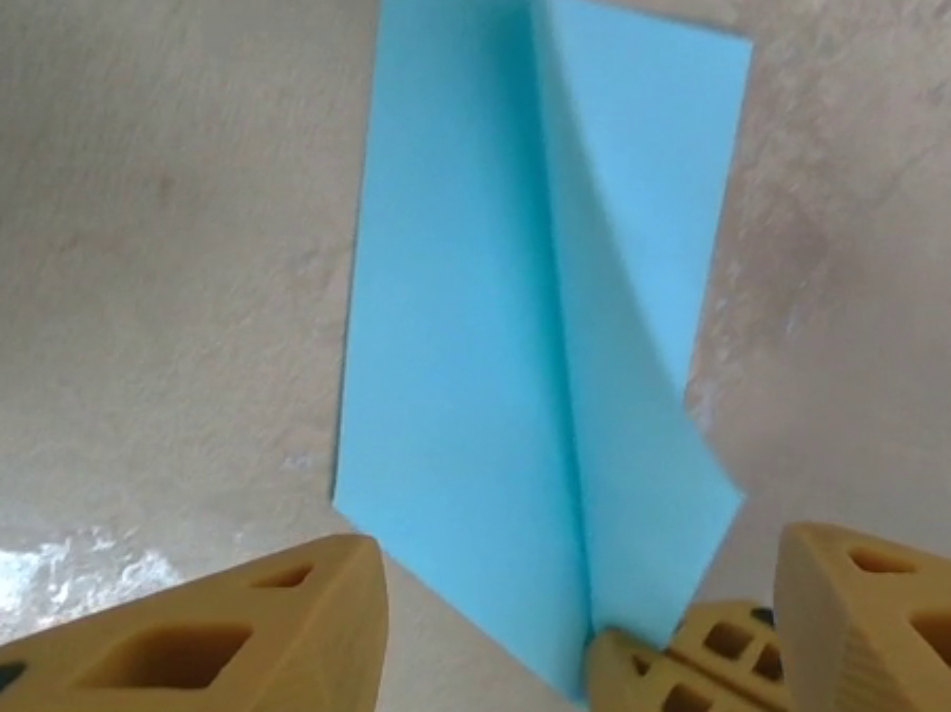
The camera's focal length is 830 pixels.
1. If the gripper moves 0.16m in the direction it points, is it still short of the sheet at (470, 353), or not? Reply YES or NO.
NO.
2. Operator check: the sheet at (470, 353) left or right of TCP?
Left.
